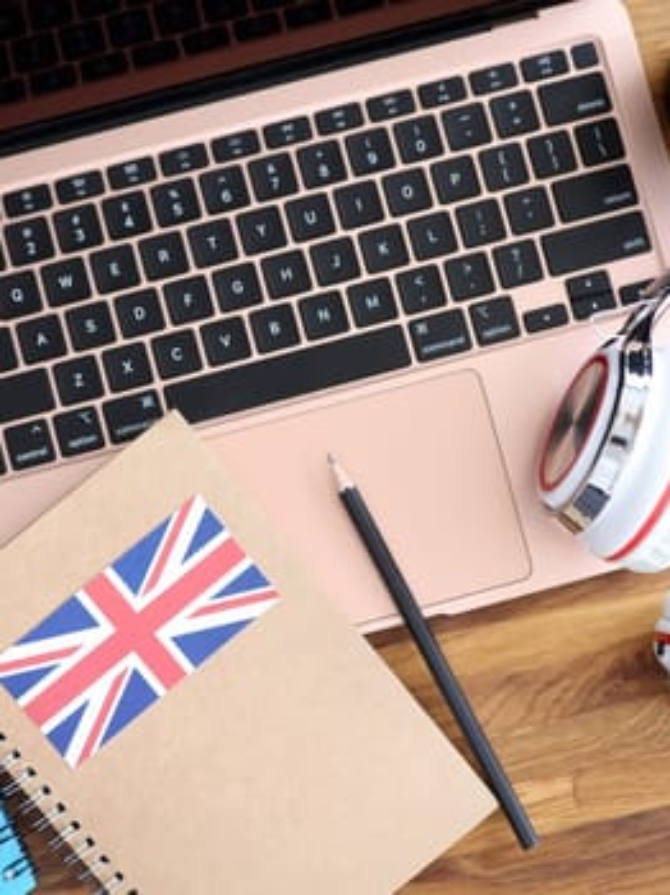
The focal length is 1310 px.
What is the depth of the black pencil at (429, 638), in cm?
68.1
